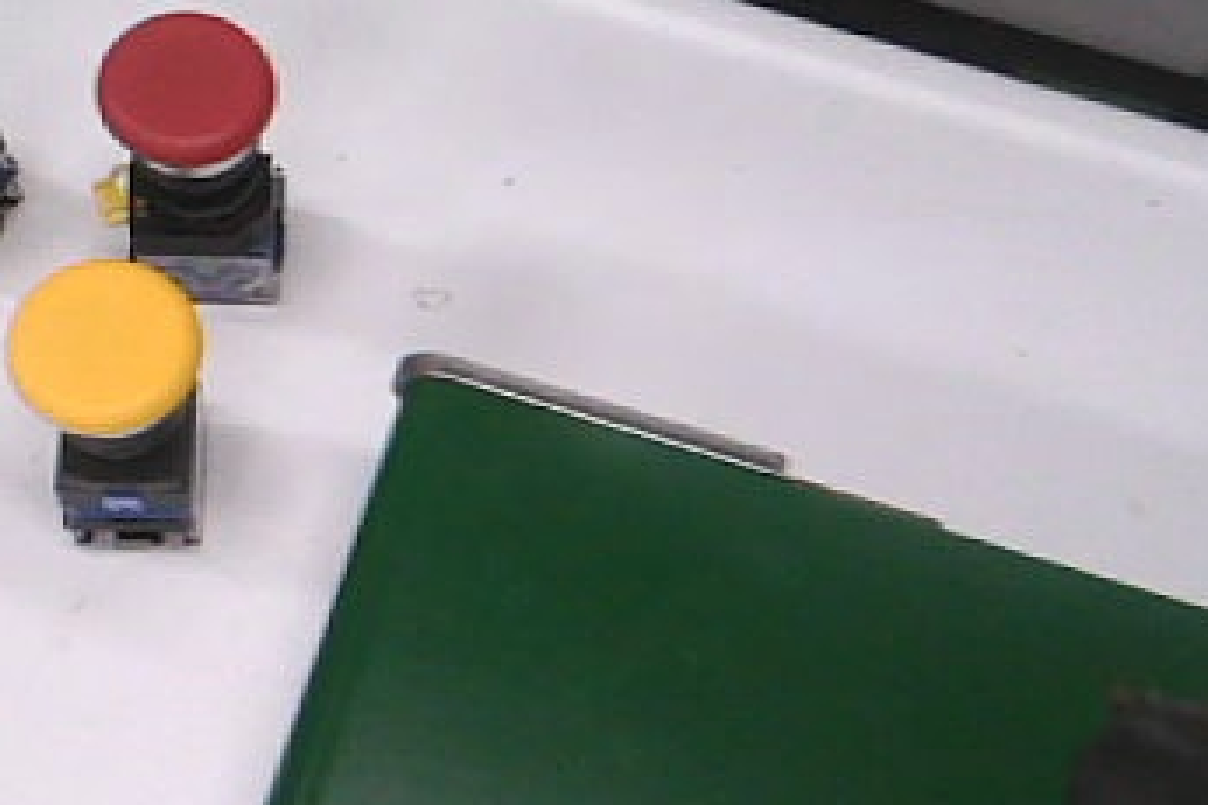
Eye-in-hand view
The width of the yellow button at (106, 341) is 3.7 centimeters.
